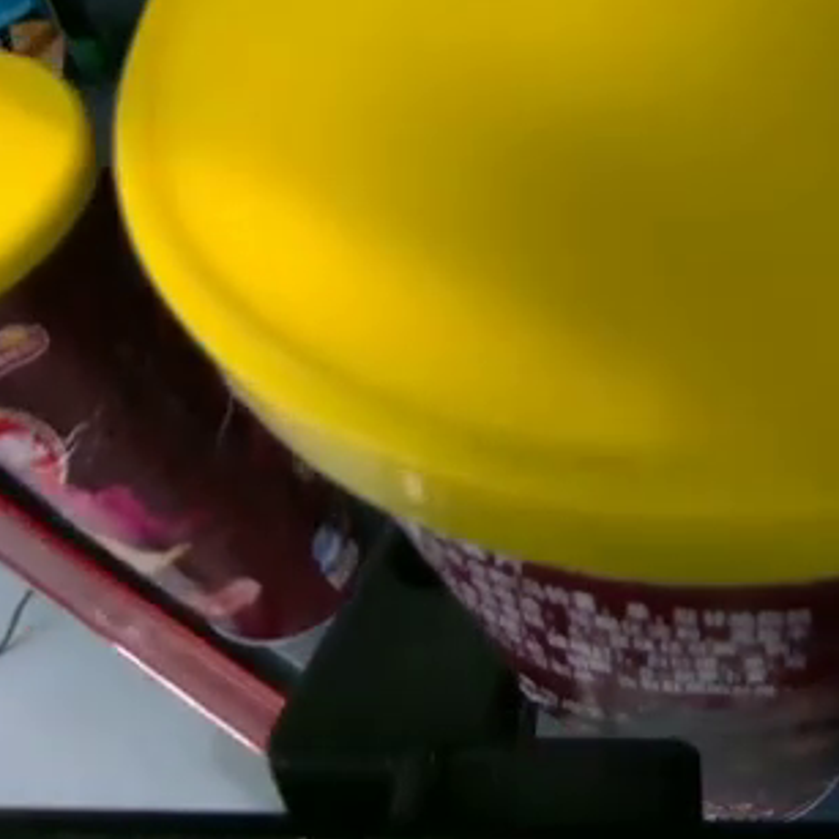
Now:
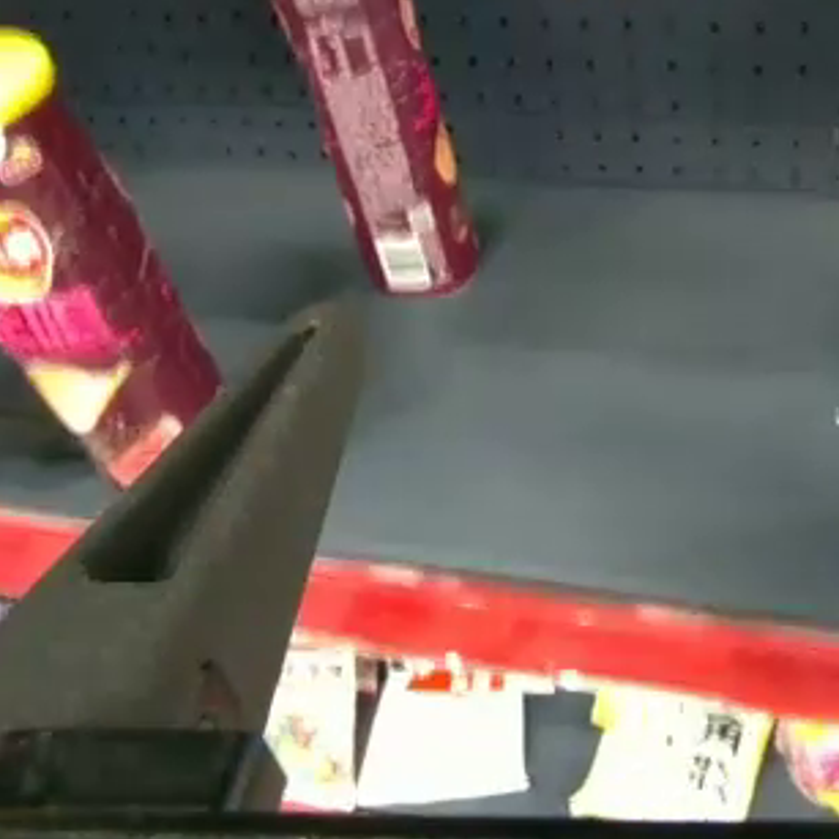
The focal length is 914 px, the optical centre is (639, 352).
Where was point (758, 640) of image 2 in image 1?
out of view
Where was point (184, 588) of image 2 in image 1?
on the gripper
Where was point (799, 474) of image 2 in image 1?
out of view
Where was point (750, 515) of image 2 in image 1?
out of view
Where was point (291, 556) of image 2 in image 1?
on the gripper
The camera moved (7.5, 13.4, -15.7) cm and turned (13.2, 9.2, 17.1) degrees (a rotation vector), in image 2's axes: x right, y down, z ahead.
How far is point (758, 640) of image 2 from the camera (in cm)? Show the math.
Same point in image 1: out of view, so can't triangulate
Depth by eye ≈ 35.7 cm
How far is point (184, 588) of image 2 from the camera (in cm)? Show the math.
Same point in image 1: it moves with the camera, so can't triangulate
Depth by eye ≈ 7.6 cm
